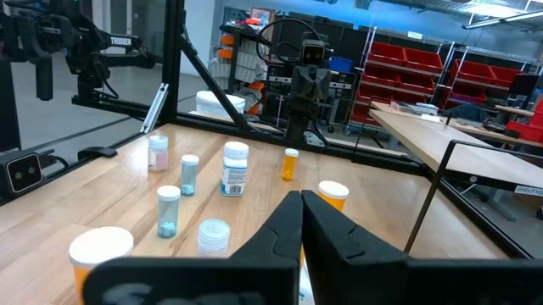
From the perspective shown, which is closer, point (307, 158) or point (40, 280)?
point (40, 280)

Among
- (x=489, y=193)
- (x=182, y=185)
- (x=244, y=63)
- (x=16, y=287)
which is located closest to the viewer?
(x=16, y=287)

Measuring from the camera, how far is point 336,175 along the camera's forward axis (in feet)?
2.052

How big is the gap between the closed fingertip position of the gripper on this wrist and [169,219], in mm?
266

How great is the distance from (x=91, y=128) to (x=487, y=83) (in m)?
5.267

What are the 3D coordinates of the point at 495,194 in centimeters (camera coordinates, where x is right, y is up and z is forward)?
(234.7, -42.6, 284.8)

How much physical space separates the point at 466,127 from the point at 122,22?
16.368ft

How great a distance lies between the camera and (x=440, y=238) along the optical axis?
452mm

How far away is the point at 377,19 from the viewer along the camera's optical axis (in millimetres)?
4291

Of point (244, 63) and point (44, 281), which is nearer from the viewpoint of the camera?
point (44, 281)

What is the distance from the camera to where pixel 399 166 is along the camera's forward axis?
28.91 inches

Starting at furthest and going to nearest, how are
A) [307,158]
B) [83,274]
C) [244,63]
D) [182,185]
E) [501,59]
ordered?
[501,59]
[244,63]
[307,158]
[182,185]
[83,274]

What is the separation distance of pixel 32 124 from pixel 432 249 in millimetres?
3380

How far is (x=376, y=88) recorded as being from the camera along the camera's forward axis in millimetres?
4252

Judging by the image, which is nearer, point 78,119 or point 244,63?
point 244,63

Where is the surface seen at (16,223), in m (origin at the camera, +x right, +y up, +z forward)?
(-0.296, -0.080, 0.313)

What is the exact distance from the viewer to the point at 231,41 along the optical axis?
8.420ft

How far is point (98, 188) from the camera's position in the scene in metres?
0.409

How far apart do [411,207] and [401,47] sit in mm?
4364

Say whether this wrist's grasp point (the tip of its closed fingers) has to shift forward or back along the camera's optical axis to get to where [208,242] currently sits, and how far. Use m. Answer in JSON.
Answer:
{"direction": "forward", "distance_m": 0.155}

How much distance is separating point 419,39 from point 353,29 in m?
1.007

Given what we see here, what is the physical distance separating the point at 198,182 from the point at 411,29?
16.035 ft

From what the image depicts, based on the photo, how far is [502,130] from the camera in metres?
2.466

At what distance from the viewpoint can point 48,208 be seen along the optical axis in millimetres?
345

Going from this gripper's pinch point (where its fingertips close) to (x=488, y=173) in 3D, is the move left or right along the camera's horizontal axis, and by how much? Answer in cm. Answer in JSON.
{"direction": "right", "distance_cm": 25.3}

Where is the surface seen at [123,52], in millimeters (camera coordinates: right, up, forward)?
(-399, 271, 725)

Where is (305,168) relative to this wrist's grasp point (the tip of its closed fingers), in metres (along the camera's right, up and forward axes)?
(0.067, -0.014, 0.528)
